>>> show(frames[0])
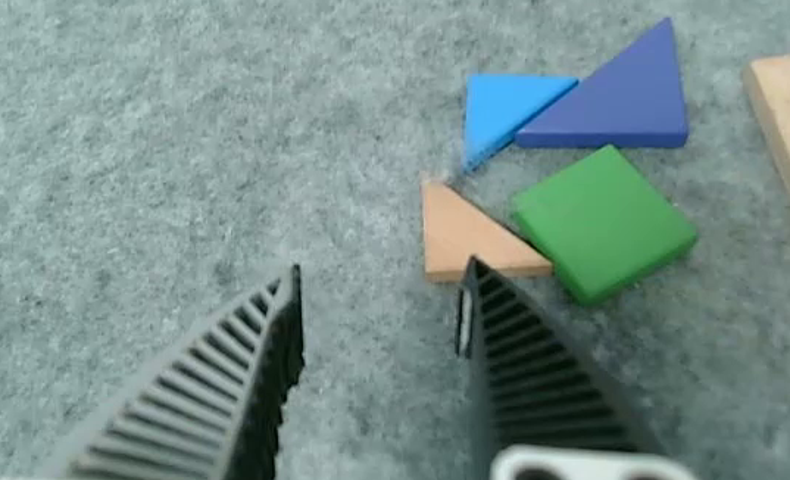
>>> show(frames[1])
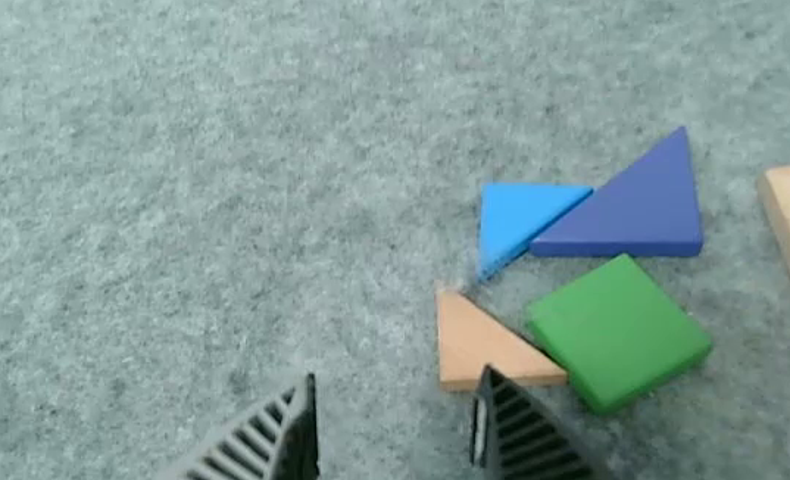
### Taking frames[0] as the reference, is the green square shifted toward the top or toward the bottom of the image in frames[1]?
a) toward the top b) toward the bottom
b) toward the bottom

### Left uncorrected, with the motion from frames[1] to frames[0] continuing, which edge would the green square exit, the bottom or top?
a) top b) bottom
a) top

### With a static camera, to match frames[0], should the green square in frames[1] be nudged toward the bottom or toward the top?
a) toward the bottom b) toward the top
b) toward the top

